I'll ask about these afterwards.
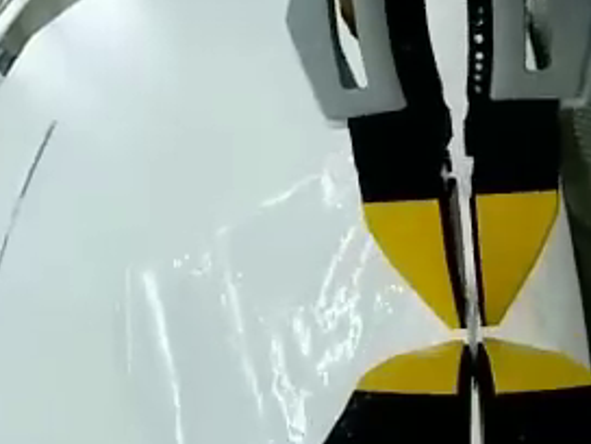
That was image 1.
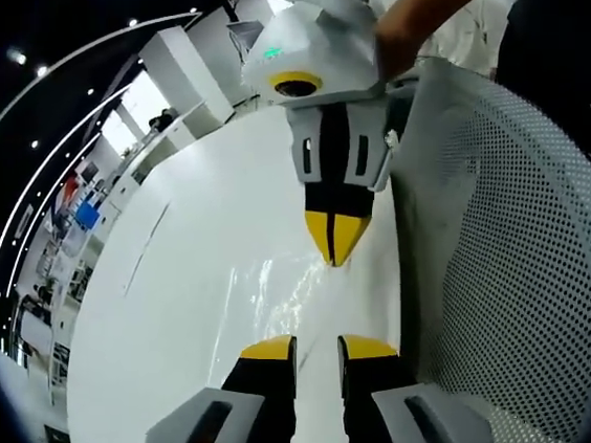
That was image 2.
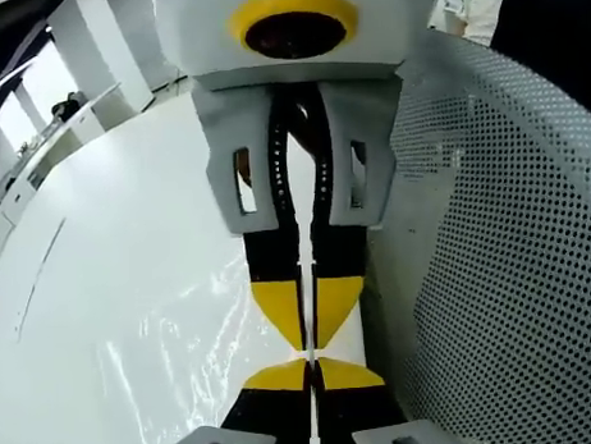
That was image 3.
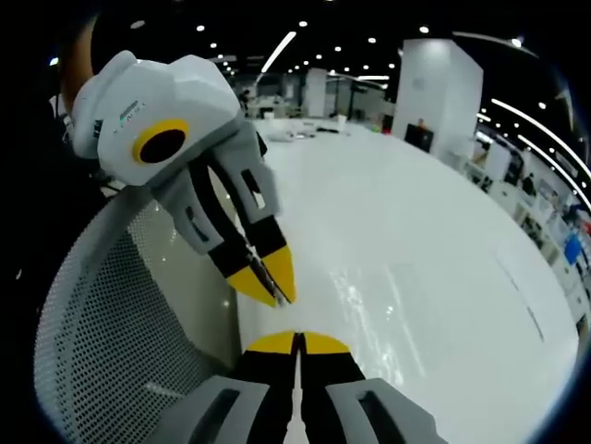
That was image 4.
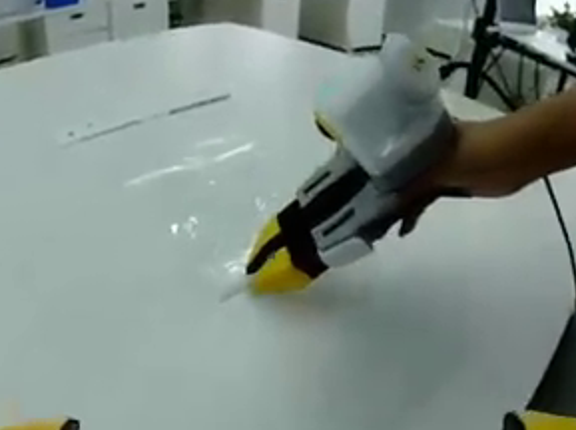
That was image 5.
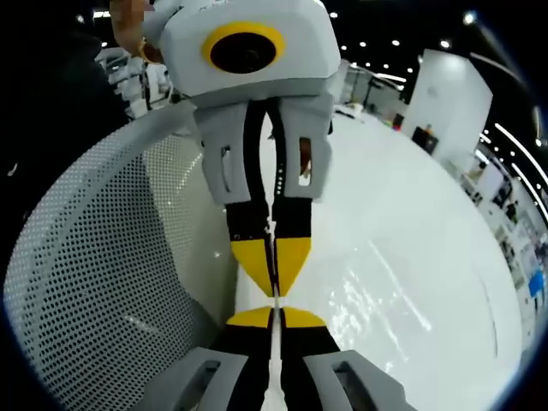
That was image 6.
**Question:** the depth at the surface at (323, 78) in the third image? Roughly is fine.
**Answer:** Roughly 0.09 m.

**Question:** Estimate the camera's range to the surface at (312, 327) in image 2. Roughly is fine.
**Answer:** 0.17 m.

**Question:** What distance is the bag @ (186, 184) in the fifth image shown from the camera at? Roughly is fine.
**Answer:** 0.45 m, roughly.

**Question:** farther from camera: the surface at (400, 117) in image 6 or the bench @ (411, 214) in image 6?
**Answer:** The surface at (400, 117) in image 6 is the more distant one.

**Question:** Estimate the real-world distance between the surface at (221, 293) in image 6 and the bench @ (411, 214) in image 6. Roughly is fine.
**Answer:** approx 0.39 m

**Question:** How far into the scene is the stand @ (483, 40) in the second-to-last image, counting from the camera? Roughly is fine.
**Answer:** The depth is 0.88 m.

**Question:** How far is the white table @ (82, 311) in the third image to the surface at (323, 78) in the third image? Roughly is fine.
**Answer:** Estimated: 0.38 m.

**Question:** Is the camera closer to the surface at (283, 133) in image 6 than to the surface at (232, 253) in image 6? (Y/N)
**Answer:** Y

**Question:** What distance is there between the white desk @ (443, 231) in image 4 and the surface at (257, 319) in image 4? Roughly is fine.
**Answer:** 0.36 m or so.

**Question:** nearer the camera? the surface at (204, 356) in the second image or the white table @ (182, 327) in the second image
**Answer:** It's the surface at (204, 356) in the second image.

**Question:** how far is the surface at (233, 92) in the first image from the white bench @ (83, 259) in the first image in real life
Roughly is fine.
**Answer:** About 0.19 m apart.

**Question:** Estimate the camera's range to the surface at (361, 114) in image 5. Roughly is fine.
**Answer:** 0.23 m or so.

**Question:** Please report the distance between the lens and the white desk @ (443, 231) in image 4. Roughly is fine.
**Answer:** I'd say 0.30 m.

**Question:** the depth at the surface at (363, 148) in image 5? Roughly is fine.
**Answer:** 0.24 m or so.

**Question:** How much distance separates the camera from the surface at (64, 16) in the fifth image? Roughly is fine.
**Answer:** Its depth is about 2.06 m.

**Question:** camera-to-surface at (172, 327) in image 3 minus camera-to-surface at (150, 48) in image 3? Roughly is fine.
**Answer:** Just about -3.30 m.

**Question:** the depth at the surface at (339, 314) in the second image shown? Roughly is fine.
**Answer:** About 0.17 m.

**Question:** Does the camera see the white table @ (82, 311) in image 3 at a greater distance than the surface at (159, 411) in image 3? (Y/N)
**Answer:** Y

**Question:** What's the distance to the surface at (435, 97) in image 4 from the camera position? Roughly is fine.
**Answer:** Somewhere near 1.54 m.

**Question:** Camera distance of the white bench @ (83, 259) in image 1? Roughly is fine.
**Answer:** The depth is 0.37 m.

